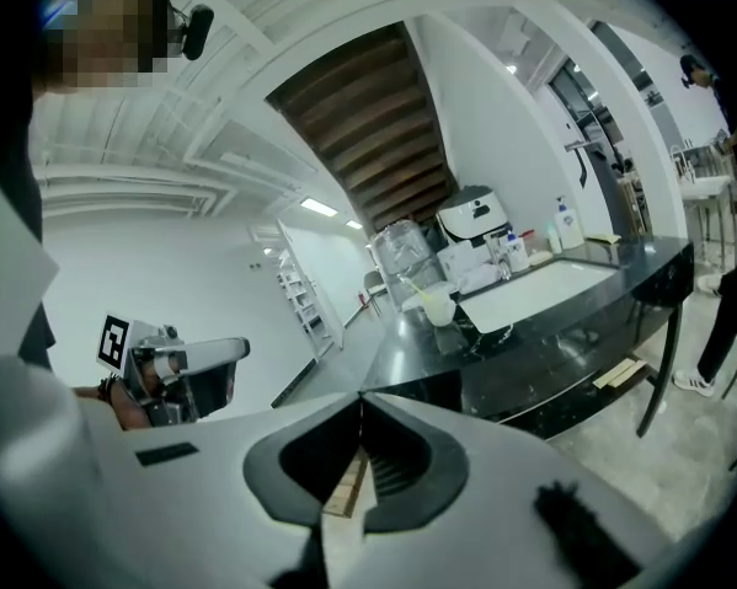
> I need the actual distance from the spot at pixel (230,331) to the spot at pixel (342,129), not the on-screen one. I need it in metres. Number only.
2.22
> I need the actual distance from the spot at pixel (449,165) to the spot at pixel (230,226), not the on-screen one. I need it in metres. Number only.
2.96
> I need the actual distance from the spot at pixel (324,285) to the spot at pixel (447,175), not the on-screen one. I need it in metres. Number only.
2.68
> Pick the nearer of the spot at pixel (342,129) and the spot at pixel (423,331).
spot at pixel (423,331)
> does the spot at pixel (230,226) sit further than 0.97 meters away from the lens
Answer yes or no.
Yes.
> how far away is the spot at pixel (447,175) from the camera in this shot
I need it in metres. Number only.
2.10
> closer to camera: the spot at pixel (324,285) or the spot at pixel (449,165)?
spot at pixel (449,165)
